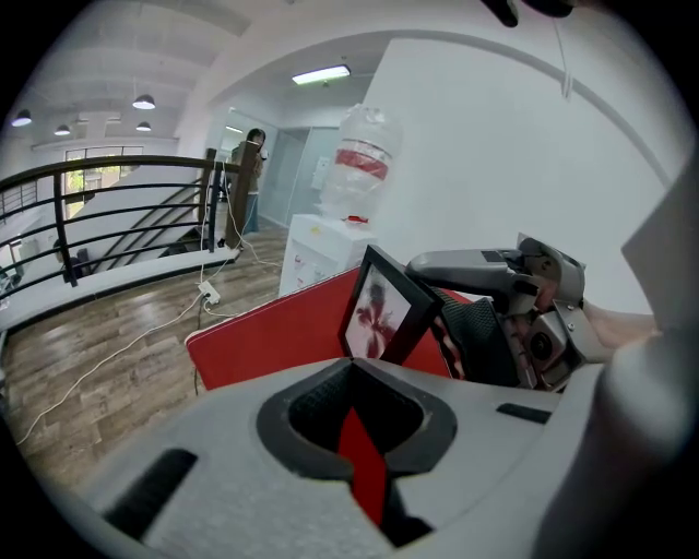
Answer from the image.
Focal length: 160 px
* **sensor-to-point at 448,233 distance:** 0.7 meters
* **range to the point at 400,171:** 0.7 meters
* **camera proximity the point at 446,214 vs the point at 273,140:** the point at 446,214
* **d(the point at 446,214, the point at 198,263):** 2.0 meters
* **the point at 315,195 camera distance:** 3.3 meters
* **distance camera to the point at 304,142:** 3.1 meters
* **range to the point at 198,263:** 1.3 meters
